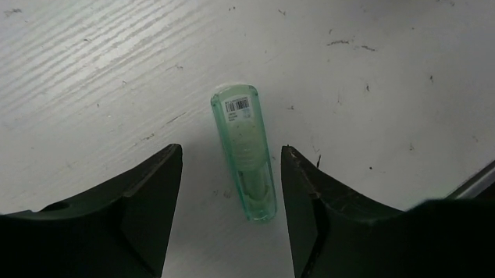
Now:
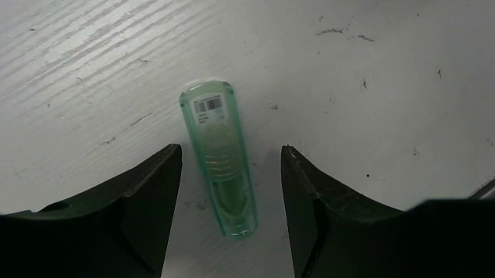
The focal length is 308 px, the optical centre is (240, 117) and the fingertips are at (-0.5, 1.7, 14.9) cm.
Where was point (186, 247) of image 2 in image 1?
[211, 232]
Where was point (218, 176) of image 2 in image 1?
[243, 167]
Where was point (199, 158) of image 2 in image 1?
[227, 151]
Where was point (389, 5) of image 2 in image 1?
[388, 20]
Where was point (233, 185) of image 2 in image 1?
[257, 175]
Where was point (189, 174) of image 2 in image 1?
[217, 166]
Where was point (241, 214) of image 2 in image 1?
[263, 200]
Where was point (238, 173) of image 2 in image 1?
[261, 164]
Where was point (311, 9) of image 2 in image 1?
[322, 23]
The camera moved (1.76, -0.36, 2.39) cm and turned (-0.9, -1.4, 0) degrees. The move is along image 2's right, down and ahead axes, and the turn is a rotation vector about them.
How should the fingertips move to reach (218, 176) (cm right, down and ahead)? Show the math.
In image 1: (243, 167)
Lens distortion: small
Without the rotation = (243, 167) rotated by (0.9, 1.4, 0) degrees = (251, 162)
Shift in x = 251 - 218 = 33 px
Pixels from centre = 251 - 240 = 11 px
Depth = (focal length × move right - pixels from centre × move ahead) / shift = (308 × 1.76 - 11 × 2.39) / 33 = (542.08 - 26.29) / 33 = 515.79 / 33 = 15.6 cm
Right of the camera = (x - centre x) × depth / focal length = (218 - 240) × 15.6 / 308 = -1.1 cm
Down from the camera = (y - centre y) × depth / focal length = (176 - 117) × 15.6 / 308 = 3.0 cm
Offset = (right, down, depth) - fingertips = (-1.1, 3.0, 15.6) - (-0.5, 1.7, 14.9) = (-0.6, 1.3, 0.7) cm
Between the fingers? maybe
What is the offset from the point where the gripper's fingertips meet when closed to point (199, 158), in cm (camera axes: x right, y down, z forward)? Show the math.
In image 1: (227, 151)
Lens distortion: small
Without the rotation = (227, 151) rotated by (0.9, 1.4, 0) degrees = (235, 146)
Shift in x = 235 - 199 = 36 px
Pixels from centre = 235 - 240 = -5 px
Depth = (focal length × move right - pixels from centre × move ahead) / shift = (308 × 1.76 - (-5) × 2.39) / 36 = (542.08 - (-11.95)) / 36 = 554.03 / 36 = 15.4 cm
Right of the camera = (x - centre x) × depth / focal length = (199 - 240) × 15.4 / 308 = -2.0 cm
Down from the camera = (y - centre y) × depth / focal length = (158 - 117) × 15.4 / 308 = 2.0 cm
Offset = (right, down, depth) - fingertips = (-2.0, 2.0, 15.4) - (-0.5, 1.7, 14.9) = (-1.5, 0.3, 0.5) cm
Between the fingers? yes
